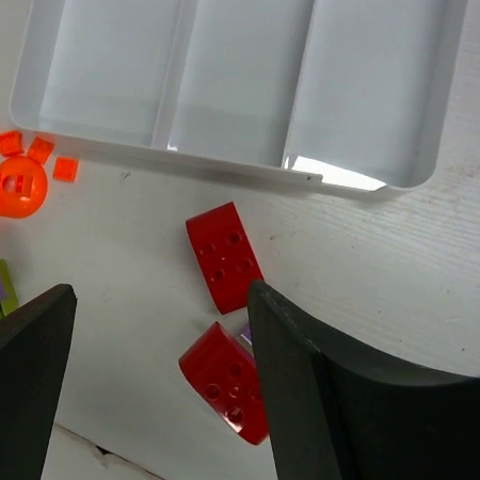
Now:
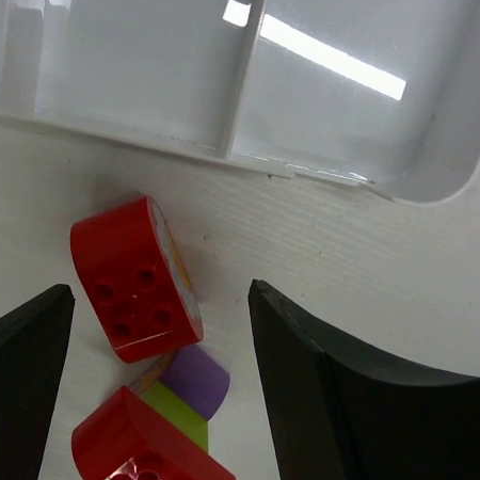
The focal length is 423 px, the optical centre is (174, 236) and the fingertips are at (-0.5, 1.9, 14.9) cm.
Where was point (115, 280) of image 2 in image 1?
[214, 240]
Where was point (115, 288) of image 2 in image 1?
[214, 245]
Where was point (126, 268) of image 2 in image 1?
[221, 233]
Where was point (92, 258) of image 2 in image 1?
[200, 229]
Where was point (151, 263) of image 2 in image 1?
[237, 230]
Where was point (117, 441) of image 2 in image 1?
[213, 353]
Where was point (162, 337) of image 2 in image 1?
[244, 284]
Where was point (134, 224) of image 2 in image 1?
[226, 212]
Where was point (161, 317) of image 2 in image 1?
[244, 264]
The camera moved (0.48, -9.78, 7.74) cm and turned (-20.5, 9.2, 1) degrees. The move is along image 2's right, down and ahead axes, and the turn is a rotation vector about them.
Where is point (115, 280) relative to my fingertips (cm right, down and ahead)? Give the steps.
In image 1: (214, 240)
Lens distortion: small
With the camera's turn undone = (214, 240) rotated by (20.5, -9.2, -1) degrees = (144, 82)
Parallax in y = 82 − 280 = -198 px
Pixels from centre = 82 − 236 = -154 px
Depth = (focal length × move down − pixels from centre × move ahead) ÷ parallax = (423 × (-9.78) − (-154) × 7.74) ÷ (-198) = (-4136.94 − (-1191.96)) ÷ (-198) = -2944.98 ÷ (-198) = 14.9 cm
Right of the camera = (x − centre x) × depth ÷ focal length = (115 − 174) × 14.9 ÷ 423 = -2.1 cm
Down from the camera = (y − centre y) × depth ÷ focal length = (280 − 236) × 14.9 ÷ 423 = 1.5 cm
Offset = (right, down, depth) − fingertips = (-2.1, 1.5, 14.9) − (-0.5, 1.9, 14.9) = (-1.6, -0.4, 0.0) cm
Would closing now pinch that exact spot? yes
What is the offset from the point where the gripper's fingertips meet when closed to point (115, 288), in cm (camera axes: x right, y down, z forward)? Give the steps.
In image 1: (214, 245)
Lens distortion: small
With the camera's turn undone = (214, 245) rotated by (20.5, -9.2, -1) degrees = (144, 88)
Parallax in y = 88 − 288 = -200 px
Pixels from centre = 88 − 236 = -148 px
Depth = (focal length × move down − pixels from centre × move ahead) ÷ parallax = (423 × (-9.78) − (-148) × 7.74) ÷ (-200) = (-4136.94 − (-1145.52)) ÷ (-200) = -2991.42 ÷ (-200) = 15.0 cm
Right of the camera = (x − centre x) × depth ÷ focal length = (115 − 174) × 15.0 ÷ 423 = -2.1 cm
Down from the camera = (y − centre y) × depth ÷ focal length = (288 − 236) × 15.0 ÷ 423 = 1.8 cm
Offset = (right, down, depth) − fingertips = (-2.1, 1.8, 15.0) − (-0.5, 1.9, 14.9) = (-1.6, -0.1, 0.1) cm
Would closing now pinch that exact spot? yes
